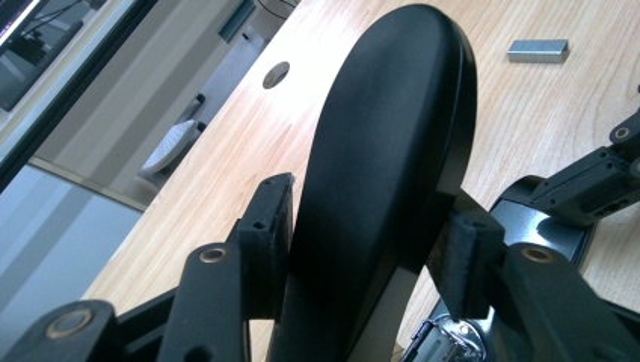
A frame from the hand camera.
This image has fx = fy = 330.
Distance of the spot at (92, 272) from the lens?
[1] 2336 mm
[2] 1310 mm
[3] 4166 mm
[2]

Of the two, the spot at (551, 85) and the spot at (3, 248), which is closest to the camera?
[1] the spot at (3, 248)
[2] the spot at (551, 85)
[2]

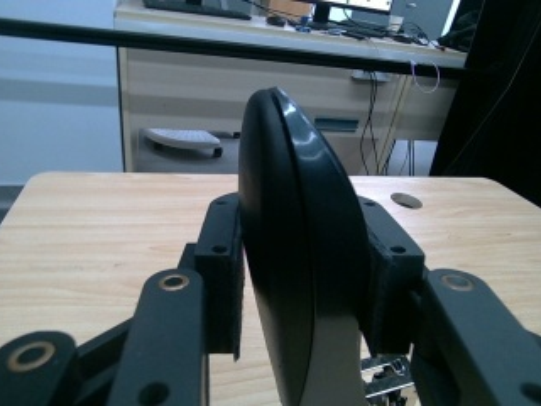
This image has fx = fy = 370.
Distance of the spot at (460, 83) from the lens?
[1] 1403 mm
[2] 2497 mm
[1]

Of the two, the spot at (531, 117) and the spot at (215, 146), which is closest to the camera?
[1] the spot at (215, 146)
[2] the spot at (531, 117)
[2]

